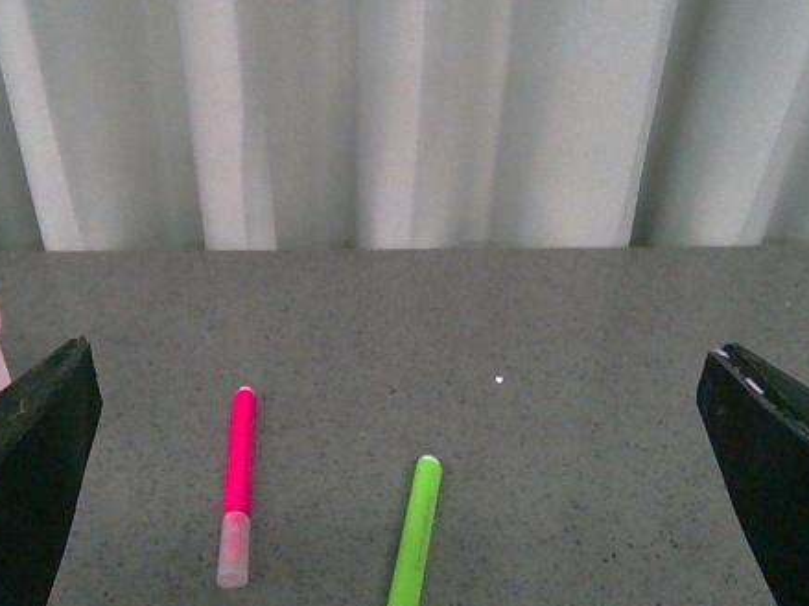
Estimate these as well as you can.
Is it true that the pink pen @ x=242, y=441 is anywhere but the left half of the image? no
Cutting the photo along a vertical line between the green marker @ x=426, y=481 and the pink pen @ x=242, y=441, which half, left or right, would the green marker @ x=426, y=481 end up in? right
